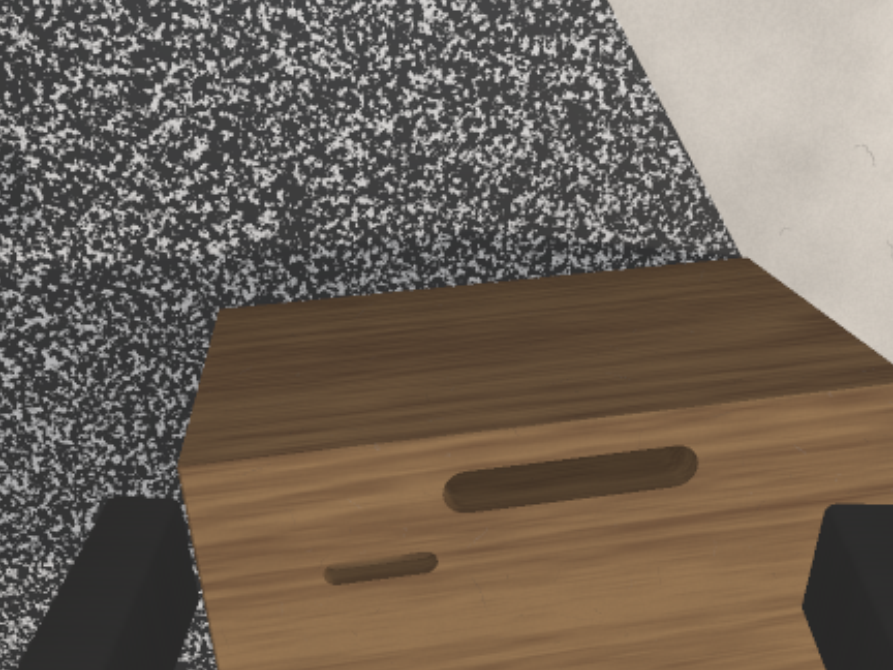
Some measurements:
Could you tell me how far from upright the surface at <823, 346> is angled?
0 deg
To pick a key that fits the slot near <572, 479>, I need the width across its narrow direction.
0.8 cm
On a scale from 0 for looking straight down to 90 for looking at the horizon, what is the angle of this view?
23 deg
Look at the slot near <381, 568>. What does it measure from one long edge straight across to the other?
0.5 cm
